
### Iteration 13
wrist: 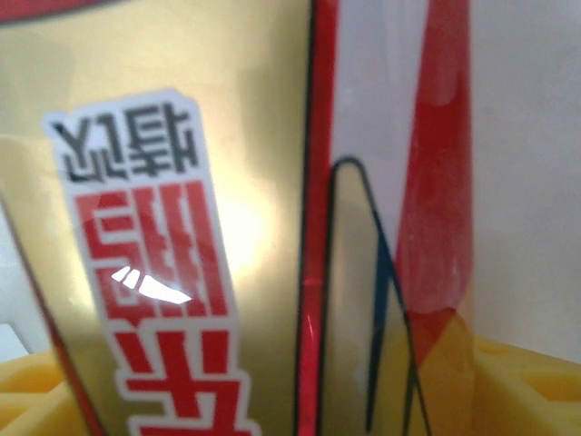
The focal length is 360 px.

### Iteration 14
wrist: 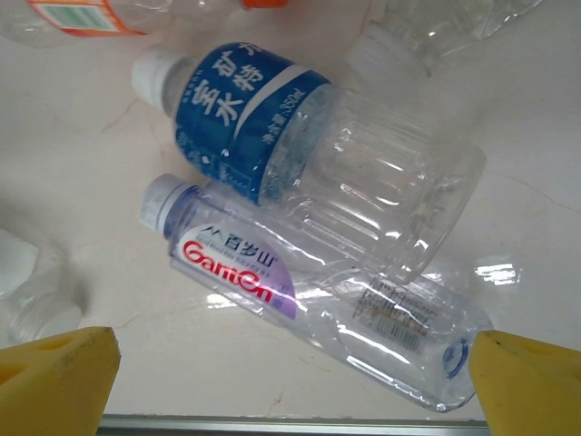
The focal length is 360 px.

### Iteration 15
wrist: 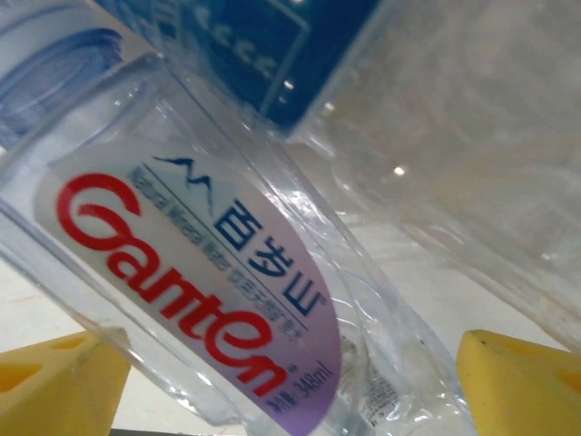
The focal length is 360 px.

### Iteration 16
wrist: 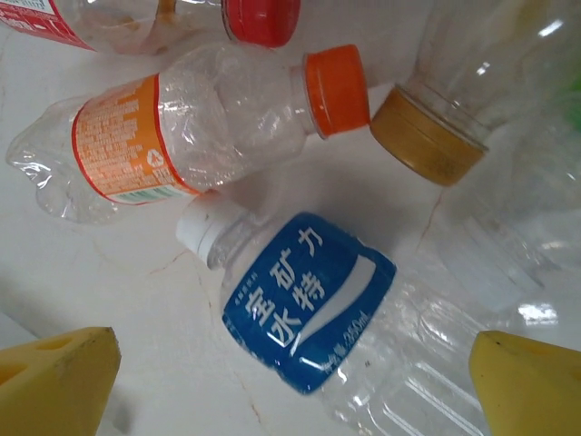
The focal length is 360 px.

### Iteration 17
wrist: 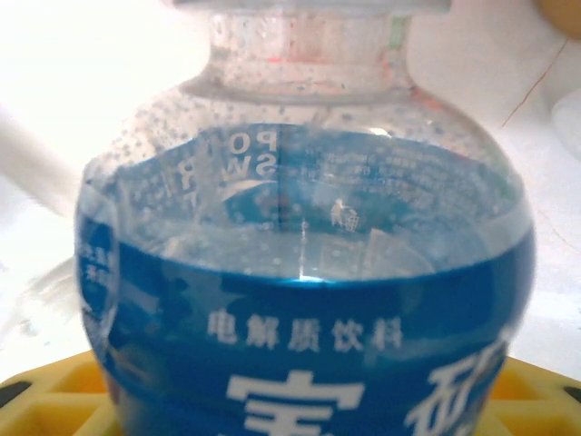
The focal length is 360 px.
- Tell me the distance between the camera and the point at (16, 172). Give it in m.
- about 0.219 m
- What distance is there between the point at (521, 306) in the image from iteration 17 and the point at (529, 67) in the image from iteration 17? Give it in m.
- about 0.120 m
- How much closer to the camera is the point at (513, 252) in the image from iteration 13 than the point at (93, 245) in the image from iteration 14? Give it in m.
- 0.158 m
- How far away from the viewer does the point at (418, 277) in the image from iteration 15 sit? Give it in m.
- about 0.112 m
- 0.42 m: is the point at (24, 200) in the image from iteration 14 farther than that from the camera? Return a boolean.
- false
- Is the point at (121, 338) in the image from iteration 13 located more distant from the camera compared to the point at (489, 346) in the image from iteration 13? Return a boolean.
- false
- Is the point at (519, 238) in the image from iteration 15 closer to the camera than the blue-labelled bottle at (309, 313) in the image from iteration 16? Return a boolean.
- true
